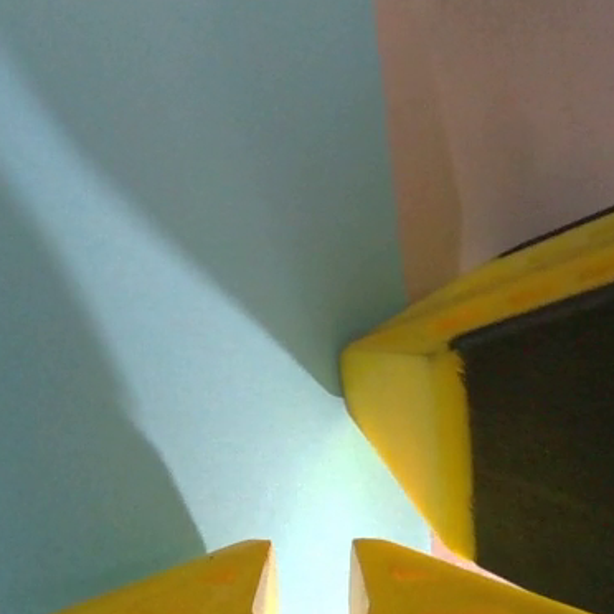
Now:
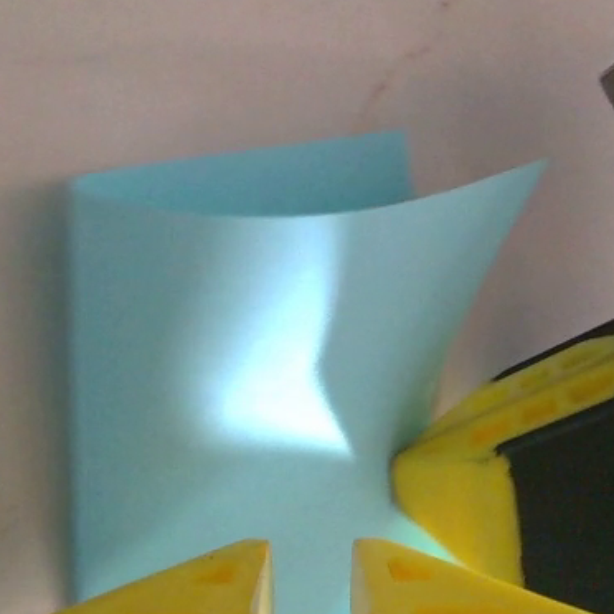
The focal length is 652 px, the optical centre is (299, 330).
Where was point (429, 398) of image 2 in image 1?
[400, 276]
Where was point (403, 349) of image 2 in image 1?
[352, 204]
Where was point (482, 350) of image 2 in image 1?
[497, 219]
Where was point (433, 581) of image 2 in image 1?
on the gripper
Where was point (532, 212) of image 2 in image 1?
[600, 23]
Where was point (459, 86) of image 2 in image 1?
out of view
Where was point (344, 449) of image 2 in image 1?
[249, 330]
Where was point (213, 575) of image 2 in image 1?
on the gripper
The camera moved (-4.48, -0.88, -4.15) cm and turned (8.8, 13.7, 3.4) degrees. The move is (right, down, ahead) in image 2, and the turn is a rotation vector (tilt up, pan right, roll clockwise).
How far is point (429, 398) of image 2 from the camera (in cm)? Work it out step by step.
Match in image 1: (400, 276)
Lens distortion: small
Corrected for the turn = (400, 276) rotated by (-8.8, -13.7, -3.4) degrees = (243, 376)
Parallax in x = 243 - 429 = -186 px
Pixels from centre = 243 - 299 = -56 px
Depth = (focal length * move right - pixels from centre * move ahead) / parallax = (652 * (-4.48) - (-56) * (-4.15)) / (-186) = (-2920.96 - 232.4) / (-186) = -3153.36 / (-186) = 17.0 cm
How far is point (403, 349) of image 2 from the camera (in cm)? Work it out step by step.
Match in image 1: (352, 204)
Lens distortion: small
Corrected for the turn = (352, 204) rotated by (-8.8, -13.7, -3.4) degrees = (191, 307)
Parallax in x = 191 - 403 = -212 px
Pixels from centre = 191 - 299 = -108 px
Depth = (focal length * move right - pixels from centre * move ahead) / parallax = (652 * (-4.48) - (-108) * (-4.15)) / (-212) = (-2920.96 - 448.2) / (-212) = -3369.16 / (-212) = 15.9 cm
